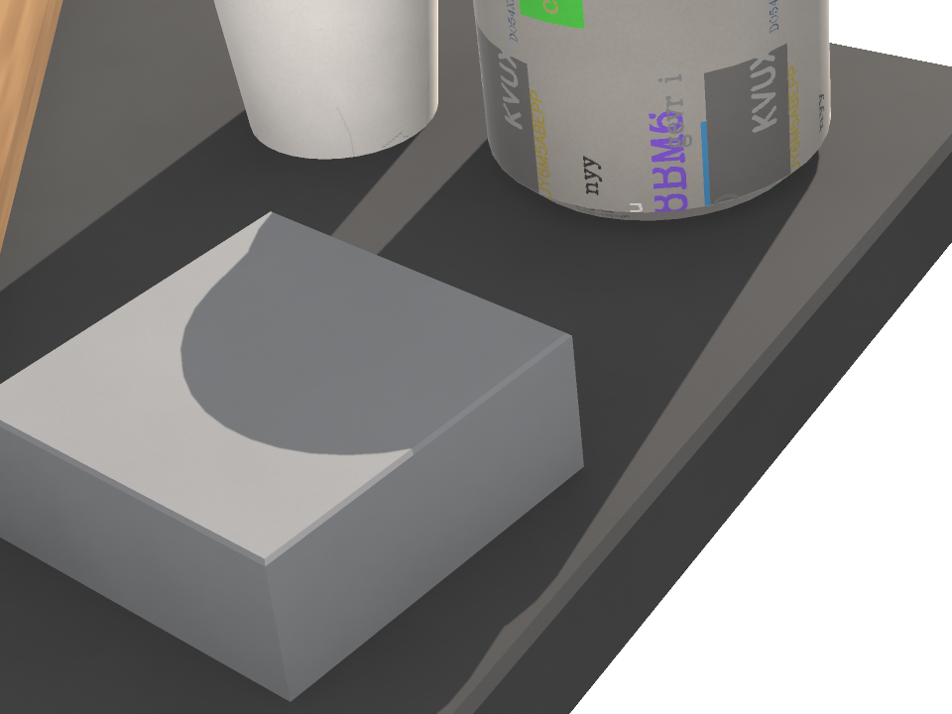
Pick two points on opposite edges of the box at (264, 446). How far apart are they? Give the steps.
Physical size ≈ 9.3 cm
Edges: (89, 587), (460, 290)
Size in the image = √((460 - 89)² + (587 - 290)²) = 475 px
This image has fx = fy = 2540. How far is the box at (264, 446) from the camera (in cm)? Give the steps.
Distance = focal length · physical size / size in the image = 2540 · 9.3 / 475 = 49.7 cm
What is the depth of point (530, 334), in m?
0.49
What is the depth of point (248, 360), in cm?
49.2
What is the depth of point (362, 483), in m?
0.46
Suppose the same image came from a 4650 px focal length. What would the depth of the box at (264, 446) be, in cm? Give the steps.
Distance = focal length · physical size / size in the image = 4650 · 9.3 / 475 = 91.0 cm
